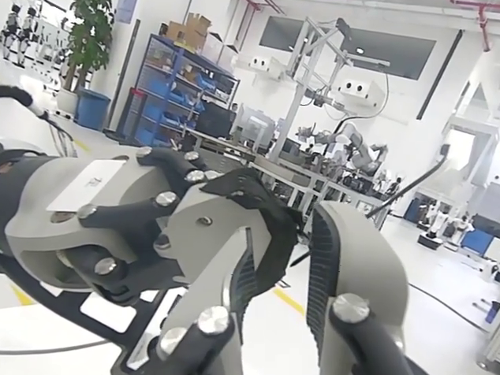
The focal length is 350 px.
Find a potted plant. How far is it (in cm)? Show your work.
Location: (88, 53)
Endpoints: (69, 47), (109, 53)
Apparent size = √((109 − 69)² + (53 − 47)²) = 40 px
Real size ≈ 53.6 cm
Distance from the camera = focal length × real size / apparent size = 350 × 53.6 / 40 = 469.0 cm
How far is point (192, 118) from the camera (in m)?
4.75
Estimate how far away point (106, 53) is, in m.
4.88
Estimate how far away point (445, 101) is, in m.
6.05
